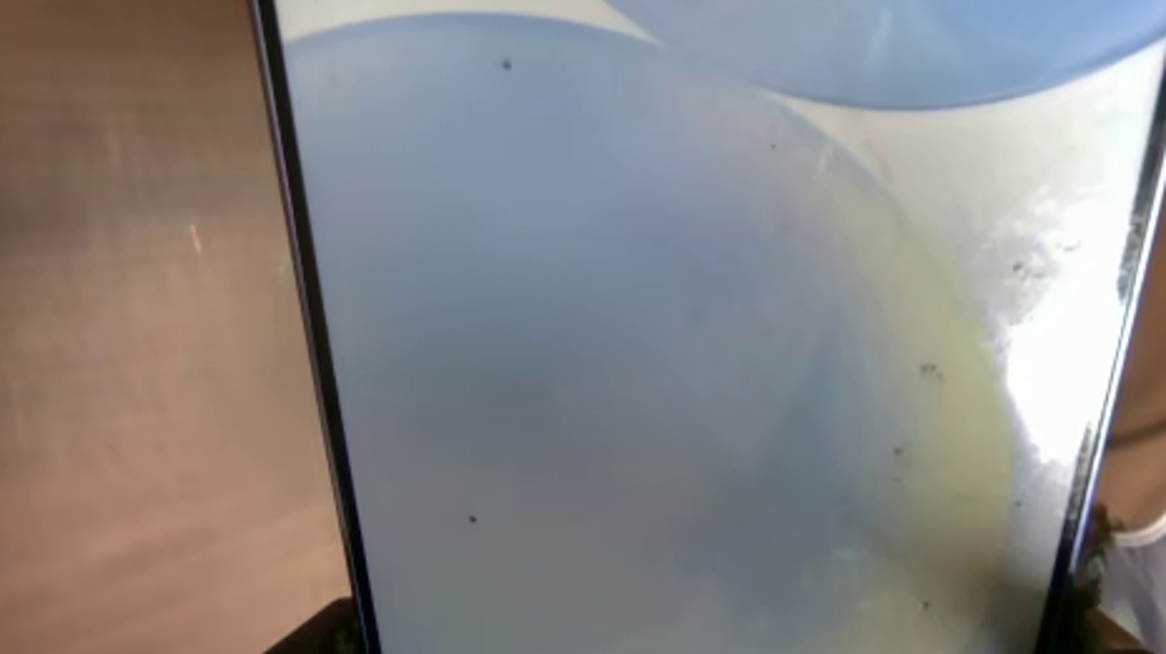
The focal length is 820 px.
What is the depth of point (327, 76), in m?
0.069
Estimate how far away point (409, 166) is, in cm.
7.1
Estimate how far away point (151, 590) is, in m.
0.221
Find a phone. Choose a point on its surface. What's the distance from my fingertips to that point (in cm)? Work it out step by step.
Where the fingertips would meet: pixel (666, 647), depth ≈ 9.5 cm
Phone: pixel (725, 154), depth ≈ 7.1 cm
Forward = object depth - fingertip depth = 7.1 - 9.5 = -2.4 cm
Right of the fingertips ≈ 0.5 cm
Down from the fingertips ≈ -5.1 cm
Straight-line distance = sqrt(forward^2 + right^2 + down^2) = sqrt((-2.4)^2 + 0.5^2 + (-5.1)^2) = 5.7 cm
